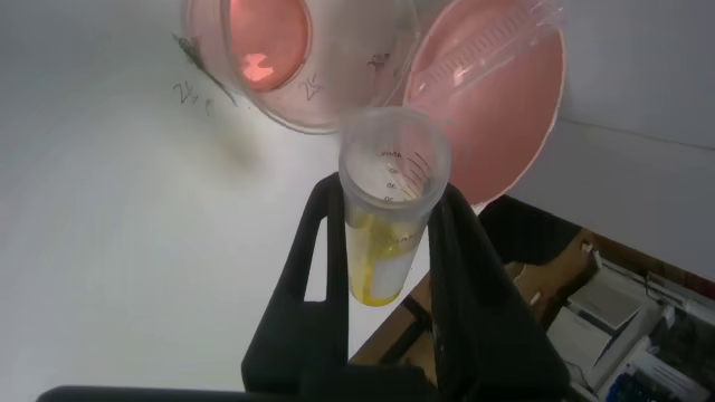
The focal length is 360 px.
range offset the pink bowl seen at x=504, y=123 behind the spot at pixel x=226, y=120 (centimeters): 7
camera-to-spot at pixel x=72, y=102 distance (centimeters): 19
the spot at pixel x=344, y=74 camera distance (centimeters): 26
camera range to the spot at pixel x=107, y=297 (centimeters): 24
the spot at pixel x=487, y=120 depth (from camera) (centimeters): 31
